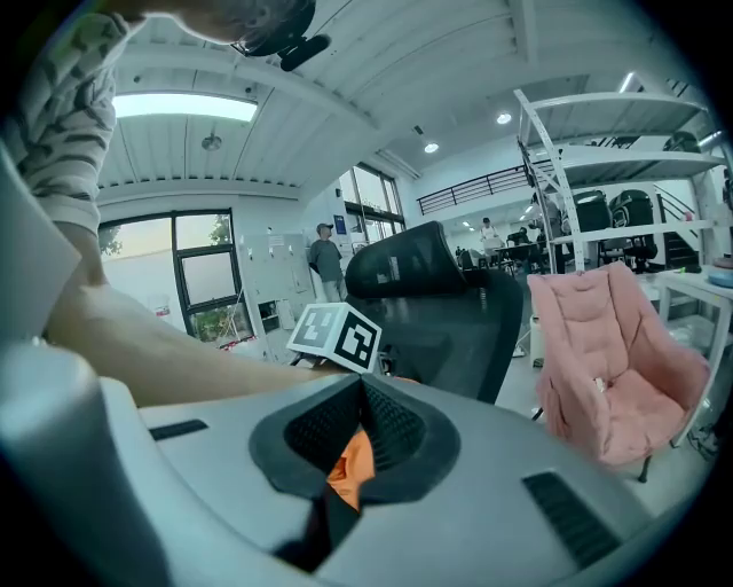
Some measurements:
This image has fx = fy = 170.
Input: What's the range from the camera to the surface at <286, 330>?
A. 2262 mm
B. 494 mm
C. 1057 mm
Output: A.
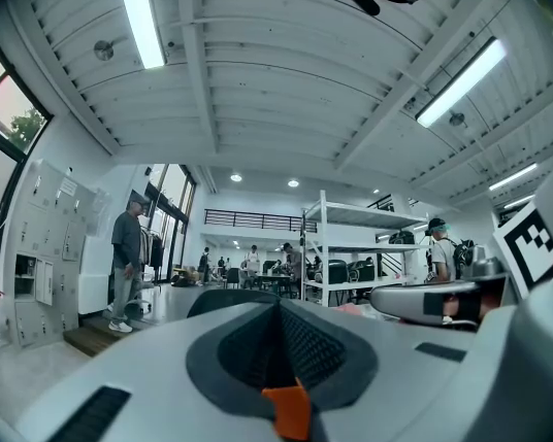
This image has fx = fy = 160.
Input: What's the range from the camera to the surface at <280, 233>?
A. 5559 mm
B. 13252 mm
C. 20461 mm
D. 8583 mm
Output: A.
